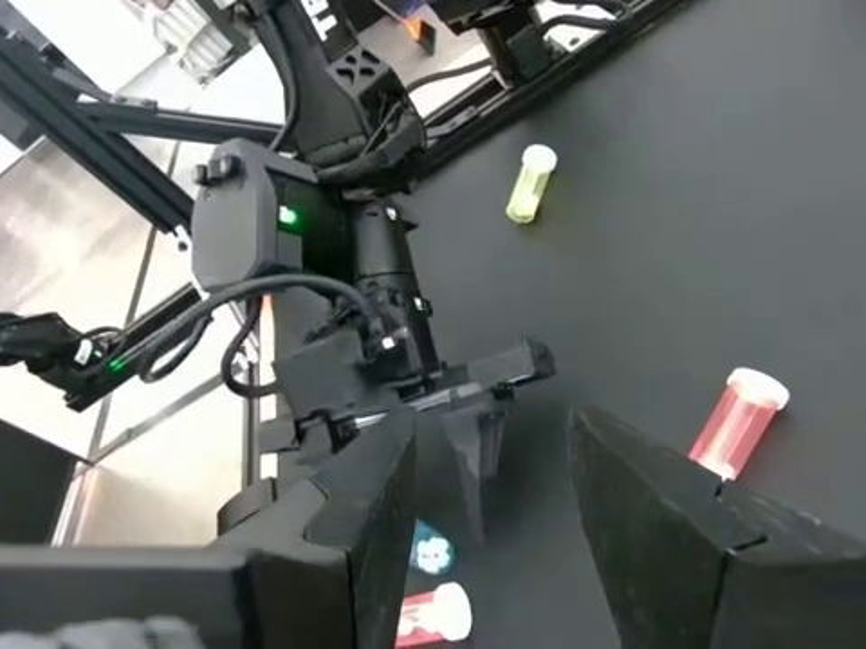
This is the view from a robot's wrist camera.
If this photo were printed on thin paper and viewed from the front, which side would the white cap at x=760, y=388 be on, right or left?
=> right
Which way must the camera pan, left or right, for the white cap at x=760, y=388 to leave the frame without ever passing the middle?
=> left
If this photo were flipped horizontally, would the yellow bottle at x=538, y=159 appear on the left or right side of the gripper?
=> left
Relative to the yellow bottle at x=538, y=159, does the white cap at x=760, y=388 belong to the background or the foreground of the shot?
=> the foreground
